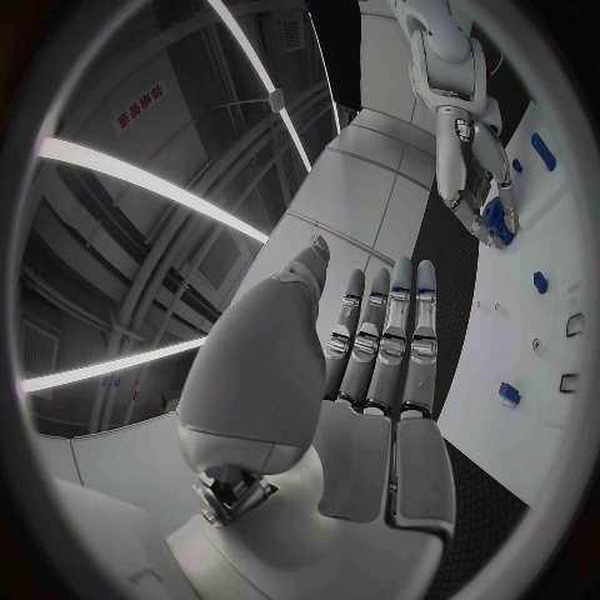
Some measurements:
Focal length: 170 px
- Out of the spot at (325, 221) and the spot at (381, 264), which is closer in?
Options: the spot at (325, 221) | the spot at (381, 264)
- the spot at (381, 264)
- How much distance separates the camera from the spot at (338, 205)?
Options: 146 cm | 34 cm | 71 cm | 299 cm
- 146 cm
- What distance separates the spot at (256, 193) from the camera?
Options: 174 cm | 296 cm
- 296 cm
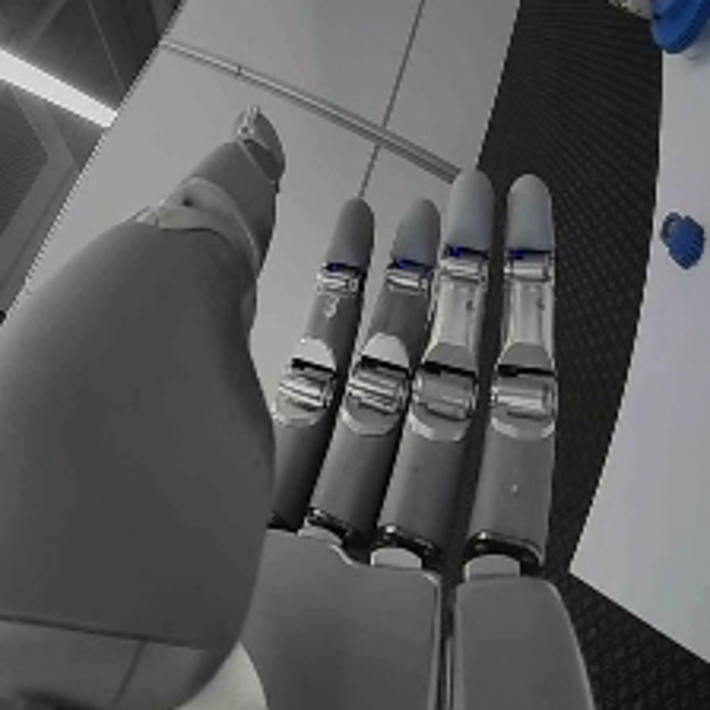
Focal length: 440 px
- Out of the spot at (30, 169) and the spot at (204, 131), which is closer in?
Options: the spot at (204, 131) | the spot at (30, 169)
- the spot at (204, 131)
- How much distance separates the camera from the spot at (280, 356)?
Options: 178 cm | 70 cm | 111 cm
- 111 cm
- What distance separates the spot at (204, 93) from the camera?
Options: 21 cm | 69 cm | 125 cm | 38 cm
- 125 cm
